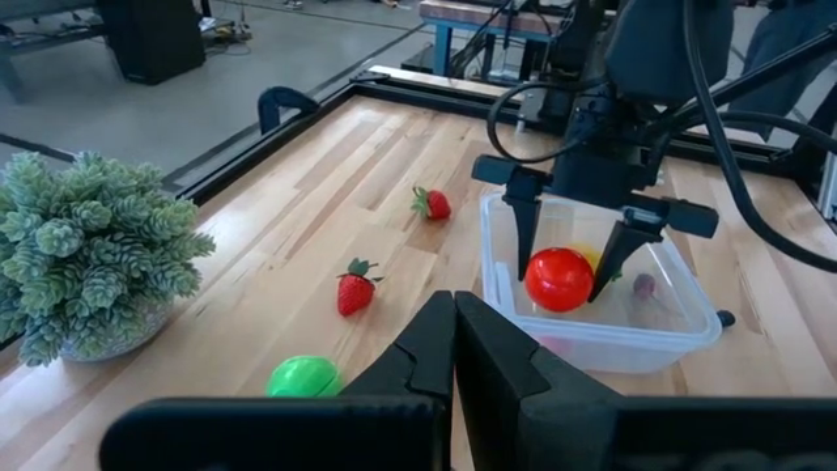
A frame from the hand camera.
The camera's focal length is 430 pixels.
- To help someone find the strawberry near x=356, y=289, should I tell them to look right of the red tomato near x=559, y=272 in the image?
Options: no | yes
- no
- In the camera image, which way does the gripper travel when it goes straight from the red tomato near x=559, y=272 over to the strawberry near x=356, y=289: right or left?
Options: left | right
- left
